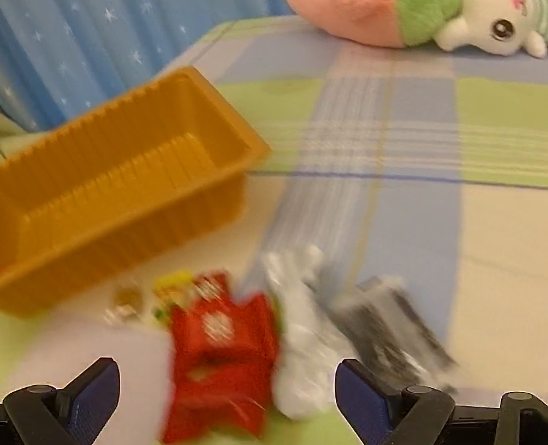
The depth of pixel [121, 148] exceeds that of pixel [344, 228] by 125 millimeters.
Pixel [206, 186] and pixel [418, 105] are 248 millimeters apart.
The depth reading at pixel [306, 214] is 359 millimeters.
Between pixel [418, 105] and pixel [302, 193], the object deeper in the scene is pixel [418, 105].
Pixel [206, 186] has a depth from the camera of 310 millimeters.
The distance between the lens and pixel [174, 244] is 358 millimeters.
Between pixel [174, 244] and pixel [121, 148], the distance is 165 millimeters.
